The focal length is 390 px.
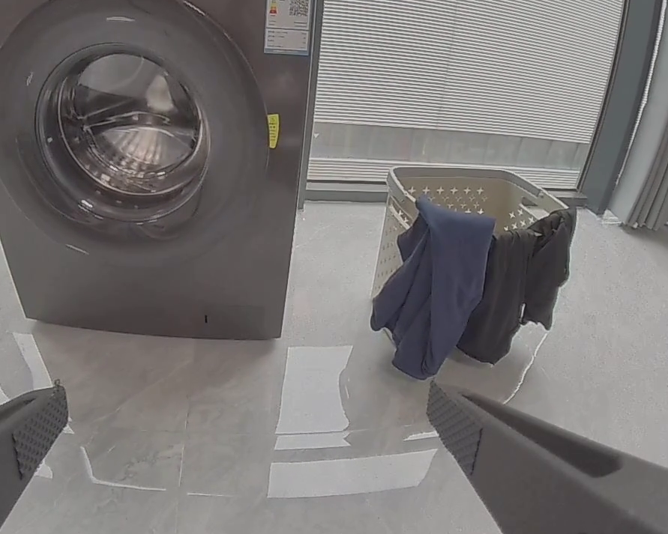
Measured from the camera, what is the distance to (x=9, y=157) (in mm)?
471

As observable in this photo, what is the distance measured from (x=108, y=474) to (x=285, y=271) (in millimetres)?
472

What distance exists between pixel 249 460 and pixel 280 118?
1.843 feet

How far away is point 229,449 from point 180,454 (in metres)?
0.08

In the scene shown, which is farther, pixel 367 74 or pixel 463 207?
pixel 367 74

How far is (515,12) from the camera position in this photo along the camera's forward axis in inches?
50.02

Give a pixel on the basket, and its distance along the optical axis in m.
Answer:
(466,198), 0.975 m

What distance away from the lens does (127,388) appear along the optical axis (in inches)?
26.78

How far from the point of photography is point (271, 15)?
46.5 centimetres

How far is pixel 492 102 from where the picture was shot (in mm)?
1472

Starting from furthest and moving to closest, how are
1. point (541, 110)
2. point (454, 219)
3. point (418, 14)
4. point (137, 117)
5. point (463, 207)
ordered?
point (541, 110), point (418, 14), point (463, 207), point (454, 219), point (137, 117)

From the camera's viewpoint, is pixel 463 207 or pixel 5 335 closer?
pixel 5 335

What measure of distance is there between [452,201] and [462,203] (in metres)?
0.03

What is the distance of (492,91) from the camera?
4.746 ft

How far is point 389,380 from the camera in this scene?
82.8cm

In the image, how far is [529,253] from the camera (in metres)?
0.76

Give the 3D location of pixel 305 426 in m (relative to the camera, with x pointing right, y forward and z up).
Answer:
(-0.043, 0.706, -0.292)

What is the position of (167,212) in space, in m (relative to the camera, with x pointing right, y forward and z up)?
(-0.272, 0.601, 0.086)

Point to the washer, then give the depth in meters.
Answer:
(143, 117), 0.536 meters
